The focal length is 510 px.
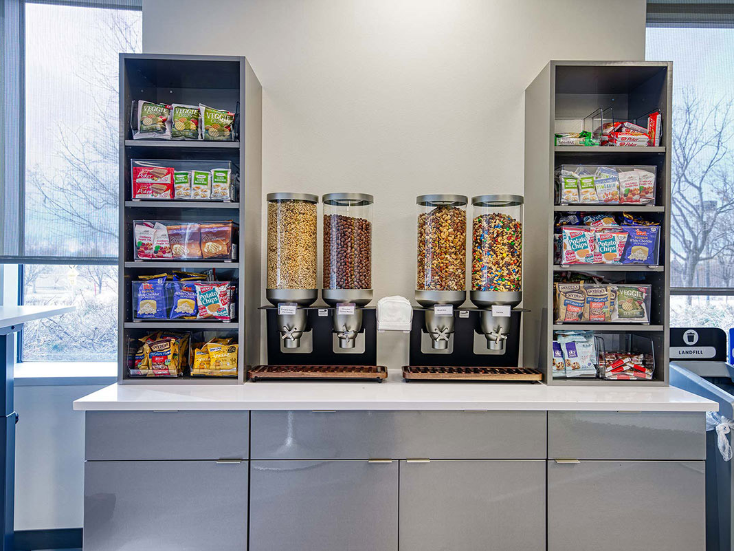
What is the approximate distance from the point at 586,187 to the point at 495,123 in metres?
0.57

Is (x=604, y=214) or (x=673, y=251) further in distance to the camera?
(x=673, y=251)

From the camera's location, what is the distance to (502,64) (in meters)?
2.37

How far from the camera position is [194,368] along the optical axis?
2.04m

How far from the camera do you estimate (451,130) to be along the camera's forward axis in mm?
2373

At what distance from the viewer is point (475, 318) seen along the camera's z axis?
2.17 m

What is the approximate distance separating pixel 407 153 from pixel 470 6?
29.5 inches

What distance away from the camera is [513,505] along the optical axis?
68.6 inches

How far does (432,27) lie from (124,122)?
4.68ft

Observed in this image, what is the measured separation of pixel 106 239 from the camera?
2.48 metres

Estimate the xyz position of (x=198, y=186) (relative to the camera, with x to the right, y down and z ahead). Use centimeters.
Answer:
(-67, -36, 204)

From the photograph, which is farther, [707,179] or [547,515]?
[707,179]

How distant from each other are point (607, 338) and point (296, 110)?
5.72 ft

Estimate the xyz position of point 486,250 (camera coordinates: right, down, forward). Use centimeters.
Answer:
(49, -10, 205)

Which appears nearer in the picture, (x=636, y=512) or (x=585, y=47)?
(x=636, y=512)

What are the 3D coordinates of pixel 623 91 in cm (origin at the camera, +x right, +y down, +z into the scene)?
(119, -85, 232)

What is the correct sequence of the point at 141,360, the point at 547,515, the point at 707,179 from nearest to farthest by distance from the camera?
1. the point at 547,515
2. the point at 141,360
3. the point at 707,179

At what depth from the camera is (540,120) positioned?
216cm

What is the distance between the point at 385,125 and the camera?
2.37 meters

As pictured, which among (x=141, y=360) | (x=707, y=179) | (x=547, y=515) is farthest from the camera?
(x=707, y=179)

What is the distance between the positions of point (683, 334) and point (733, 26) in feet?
5.21

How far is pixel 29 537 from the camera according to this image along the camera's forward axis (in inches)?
96.5

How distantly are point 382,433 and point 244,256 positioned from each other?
0.87m
